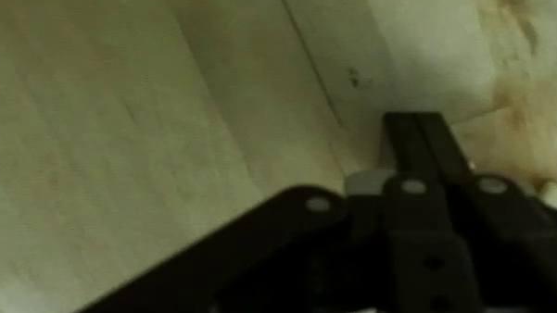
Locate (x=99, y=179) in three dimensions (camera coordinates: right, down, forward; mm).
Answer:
(-50, 6, 194)

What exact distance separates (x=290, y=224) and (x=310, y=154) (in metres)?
0.068

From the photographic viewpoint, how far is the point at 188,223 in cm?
19.6

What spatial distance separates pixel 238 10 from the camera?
0.168 meters

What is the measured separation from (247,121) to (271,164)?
1.4 centimetres

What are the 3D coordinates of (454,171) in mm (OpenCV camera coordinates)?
(36, 3, 138)

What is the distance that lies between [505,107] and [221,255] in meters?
0.094

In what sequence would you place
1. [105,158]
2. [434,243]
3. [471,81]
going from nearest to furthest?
[434,243] → [471,81] → [105,158]

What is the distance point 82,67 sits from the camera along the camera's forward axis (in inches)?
7.10

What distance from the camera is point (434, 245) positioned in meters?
0.103

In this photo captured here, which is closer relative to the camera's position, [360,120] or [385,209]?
[385,209]

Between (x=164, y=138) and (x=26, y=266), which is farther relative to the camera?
(x=26, y=266)

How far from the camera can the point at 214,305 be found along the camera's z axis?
9.7 cm

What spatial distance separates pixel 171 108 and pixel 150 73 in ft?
0.036

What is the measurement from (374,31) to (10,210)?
0.118 m

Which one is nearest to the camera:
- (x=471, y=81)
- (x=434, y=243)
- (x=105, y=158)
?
(x=434, y=243)

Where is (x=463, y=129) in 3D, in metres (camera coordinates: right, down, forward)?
(0.047, -0.007, 0.174)

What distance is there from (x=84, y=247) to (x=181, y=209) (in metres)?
0.033

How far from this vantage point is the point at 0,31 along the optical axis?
17.9cm

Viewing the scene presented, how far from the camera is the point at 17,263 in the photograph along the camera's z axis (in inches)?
8.24

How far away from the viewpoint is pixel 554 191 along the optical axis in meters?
0.177

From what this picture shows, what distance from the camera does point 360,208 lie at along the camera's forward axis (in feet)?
0.430
